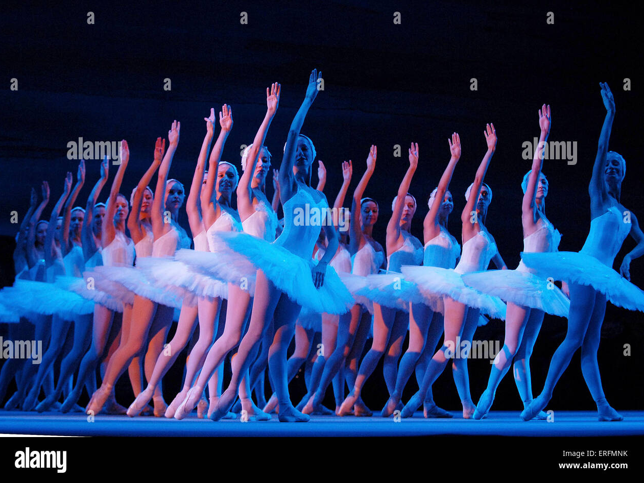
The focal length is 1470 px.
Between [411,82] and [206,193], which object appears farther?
[411,82]

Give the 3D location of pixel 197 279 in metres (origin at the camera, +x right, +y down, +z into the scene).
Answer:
(-0.82, 0.25, 9.61)

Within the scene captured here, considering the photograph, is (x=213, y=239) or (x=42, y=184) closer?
(x=213, y=239)

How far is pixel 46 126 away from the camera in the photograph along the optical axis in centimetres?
1251

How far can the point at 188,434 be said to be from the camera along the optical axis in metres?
7.50

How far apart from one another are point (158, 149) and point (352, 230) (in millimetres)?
1766

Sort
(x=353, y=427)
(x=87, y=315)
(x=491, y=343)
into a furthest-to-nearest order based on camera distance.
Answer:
1. (x=491, y=343)
2. (x=87, y=315)
3. (x=353, y=427)

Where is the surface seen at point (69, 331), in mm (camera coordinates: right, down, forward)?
(-2110, 754, 12257)

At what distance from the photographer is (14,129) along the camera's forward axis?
12.5 metres

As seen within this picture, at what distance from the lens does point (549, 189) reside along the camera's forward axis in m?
14.1

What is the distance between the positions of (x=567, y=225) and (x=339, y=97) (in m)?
2.70

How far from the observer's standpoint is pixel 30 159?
1258cm

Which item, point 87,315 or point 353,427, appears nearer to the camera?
point 353,427

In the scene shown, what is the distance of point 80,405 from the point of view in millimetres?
13663

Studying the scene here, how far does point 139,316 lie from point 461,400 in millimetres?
2358

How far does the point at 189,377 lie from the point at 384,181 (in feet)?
16.3

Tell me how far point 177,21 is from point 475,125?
120 inches

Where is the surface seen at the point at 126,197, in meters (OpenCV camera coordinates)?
(-1.83, -0.41, 13.75)

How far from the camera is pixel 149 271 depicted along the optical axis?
10.2 meters

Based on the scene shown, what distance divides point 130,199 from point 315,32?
7.12 ft

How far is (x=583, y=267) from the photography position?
9.45 m

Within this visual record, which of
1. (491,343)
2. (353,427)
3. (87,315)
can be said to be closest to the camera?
(353,427)

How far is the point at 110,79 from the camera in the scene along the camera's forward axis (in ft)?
40.9
